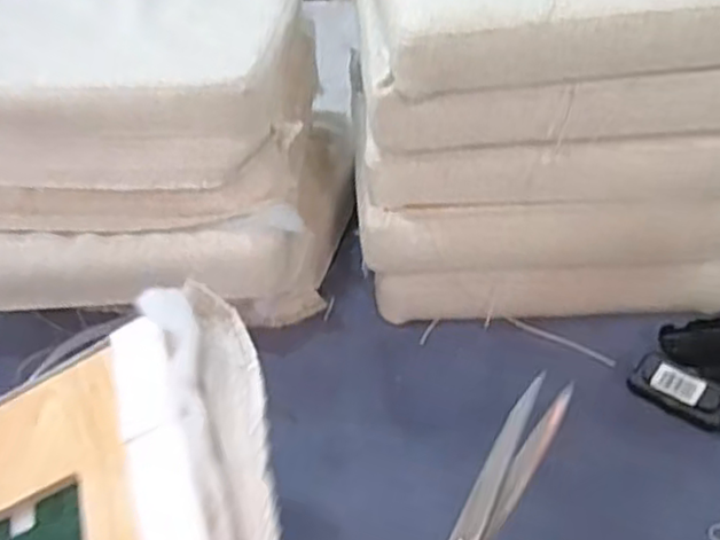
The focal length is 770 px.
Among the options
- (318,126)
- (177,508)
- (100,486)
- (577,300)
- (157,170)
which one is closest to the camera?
(177,508)

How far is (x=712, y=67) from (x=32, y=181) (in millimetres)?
741

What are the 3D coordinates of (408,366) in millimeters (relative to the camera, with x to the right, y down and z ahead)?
(58, 123, 955)

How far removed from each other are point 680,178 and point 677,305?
173mm

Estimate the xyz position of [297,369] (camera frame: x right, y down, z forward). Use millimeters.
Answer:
(-77, 124, 921)

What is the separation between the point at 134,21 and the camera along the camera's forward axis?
107.5 cm

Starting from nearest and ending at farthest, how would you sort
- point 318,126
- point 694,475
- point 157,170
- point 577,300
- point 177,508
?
point 177,508 < point 694,475 < point 157,170 < point 577,300 < point 318,126

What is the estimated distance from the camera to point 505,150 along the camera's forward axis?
0.894 meters

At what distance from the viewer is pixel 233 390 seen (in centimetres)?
55.4

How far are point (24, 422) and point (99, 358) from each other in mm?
84

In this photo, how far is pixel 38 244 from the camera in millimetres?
906

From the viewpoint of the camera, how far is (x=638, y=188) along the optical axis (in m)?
0.921

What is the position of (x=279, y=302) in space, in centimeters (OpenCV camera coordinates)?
(-10.3, 4.4, 96.4)

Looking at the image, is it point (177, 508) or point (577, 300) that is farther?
point (577, 300)

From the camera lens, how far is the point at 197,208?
0.912 meters

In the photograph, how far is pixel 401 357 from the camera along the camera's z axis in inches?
38.19

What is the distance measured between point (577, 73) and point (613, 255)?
0.247 m

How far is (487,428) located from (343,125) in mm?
606

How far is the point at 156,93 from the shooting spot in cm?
85.9

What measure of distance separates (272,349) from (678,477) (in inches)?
18.76

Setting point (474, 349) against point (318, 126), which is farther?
point (318, 126)

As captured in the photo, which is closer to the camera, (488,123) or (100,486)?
(100,486)

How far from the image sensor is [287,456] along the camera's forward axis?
2.665 feet
